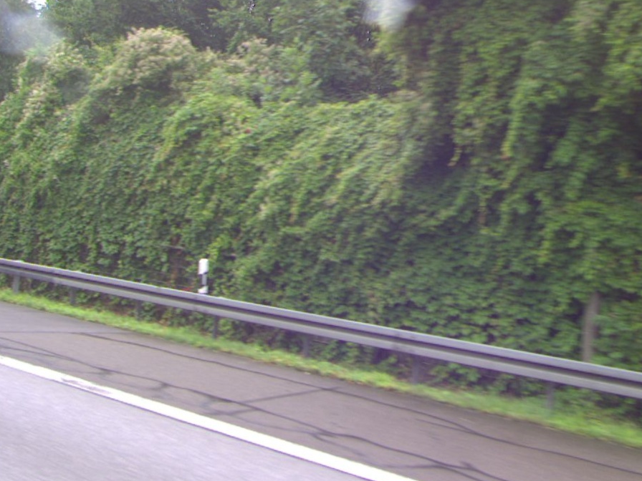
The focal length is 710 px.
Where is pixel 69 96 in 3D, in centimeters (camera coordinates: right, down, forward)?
(-652, -359, 1919)

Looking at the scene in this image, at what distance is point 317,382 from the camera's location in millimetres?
9253

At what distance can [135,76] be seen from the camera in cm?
1662

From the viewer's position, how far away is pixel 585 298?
392 inches

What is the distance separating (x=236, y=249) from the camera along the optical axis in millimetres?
14764

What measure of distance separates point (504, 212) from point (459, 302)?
5.87 ft

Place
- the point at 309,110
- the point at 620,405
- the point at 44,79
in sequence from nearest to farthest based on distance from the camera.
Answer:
the point at 620,405 < the point at 309,110 < the point at 44,79

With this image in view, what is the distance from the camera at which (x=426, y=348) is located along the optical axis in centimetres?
976

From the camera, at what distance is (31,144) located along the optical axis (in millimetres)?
18268

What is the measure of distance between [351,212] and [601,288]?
14.4 ft

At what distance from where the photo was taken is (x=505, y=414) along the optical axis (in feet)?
27.8

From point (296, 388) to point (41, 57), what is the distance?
46.3ft

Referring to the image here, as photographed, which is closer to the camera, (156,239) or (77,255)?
(156,239)

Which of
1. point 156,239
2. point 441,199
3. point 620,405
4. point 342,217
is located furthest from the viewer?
point 156,239

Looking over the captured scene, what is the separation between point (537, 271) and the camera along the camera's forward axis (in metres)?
10.6

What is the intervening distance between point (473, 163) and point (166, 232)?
737cm

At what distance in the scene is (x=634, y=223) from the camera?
963 cm

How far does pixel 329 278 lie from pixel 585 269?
4819 mm

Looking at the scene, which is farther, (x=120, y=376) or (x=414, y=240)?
(x=414, y=240)

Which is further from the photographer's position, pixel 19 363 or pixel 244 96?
pixel 244 96

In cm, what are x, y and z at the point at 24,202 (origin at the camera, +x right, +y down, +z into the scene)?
(-731, -89, 1815)

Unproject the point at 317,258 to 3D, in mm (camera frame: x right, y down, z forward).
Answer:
(-36, 337, 13236)

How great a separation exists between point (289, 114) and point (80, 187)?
20.2 ft
